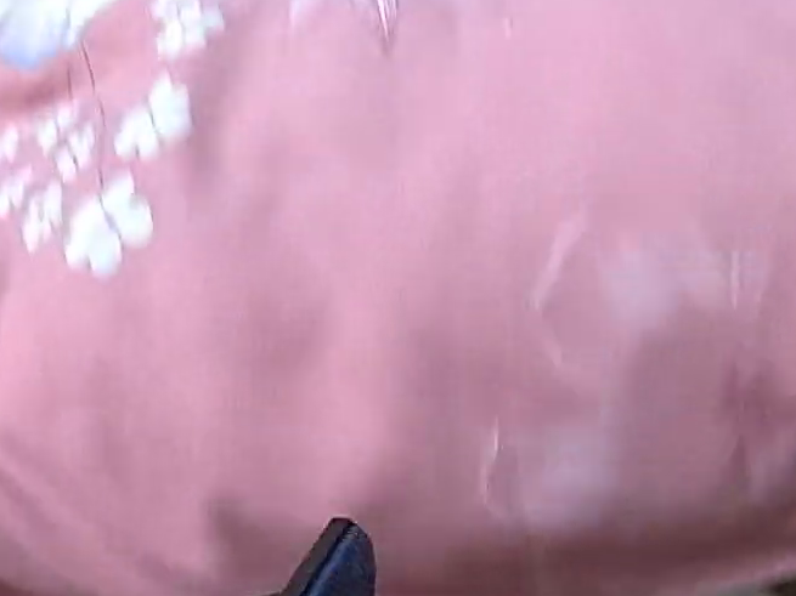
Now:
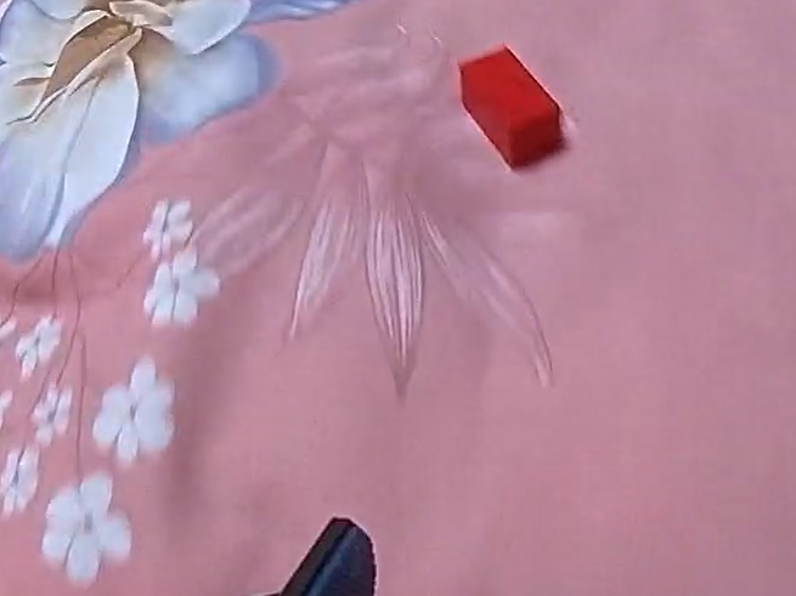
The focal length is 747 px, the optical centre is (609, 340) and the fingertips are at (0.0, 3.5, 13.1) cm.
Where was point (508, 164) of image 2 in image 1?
out of view
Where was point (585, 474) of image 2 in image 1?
[553, 80]
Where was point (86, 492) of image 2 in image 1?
[109, 198]
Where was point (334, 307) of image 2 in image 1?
[323, 15]
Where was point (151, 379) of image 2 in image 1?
[168, 91]
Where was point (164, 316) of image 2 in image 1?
[176, 50]
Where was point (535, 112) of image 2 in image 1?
out of view
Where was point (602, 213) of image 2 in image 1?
out of view
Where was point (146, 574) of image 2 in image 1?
[167, 244]
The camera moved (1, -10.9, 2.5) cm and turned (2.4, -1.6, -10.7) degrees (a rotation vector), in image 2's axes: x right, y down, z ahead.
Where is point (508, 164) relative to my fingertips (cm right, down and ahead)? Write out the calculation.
In image 1: out of view, so can't triangulate
Depth ≈ 25.0 cm
Right of the camera ≈ -3.5 cm
Down from the camera ≈ -6.0 cm
From the fingertips = (right, down, depth) - fingertips = (-3.5, -6.0, 25.0) - (0.0, 3.5, 13.1) = (-3.5, -9.5, 11.9) cm
Between the fingers? no
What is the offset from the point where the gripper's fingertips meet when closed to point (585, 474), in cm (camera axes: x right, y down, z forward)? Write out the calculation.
In image 1: (553, 80)
Lens distortion: small
Without the rotation = (553, 80) rotated by (-2.4, 1.6, 10.7) degrees = (620, 111)
Disparity in y = 111 - 474 = -363 px
Pixels from centre = 111 - 340 = -229 px
Depth = (focal length · move down - pixels from centre · move ahead) / disparity = (747 · (-10.9) - (-229) · 2.5) / (-363) = (-8142.3 - (-572.5)) / (-363) = -7569.8 / (-363) = 20.9 cm
Right of the camera = (x - centre x) · depth / focal length = (585 - 609) · 20.9 / 747 = -0.7 cm
Down from the camera = (y - centre y) · depth / focal length = (474 - 340) · 20.9 / 747 = 3.7 cm
From the fingertips = (right, down, depth) - fingertips = (-0.7, 3.7, 20.9) - (0.0, 3.5, 13.1) = (-0.7, 0.2, 7.8) cm
Between the fingers? no
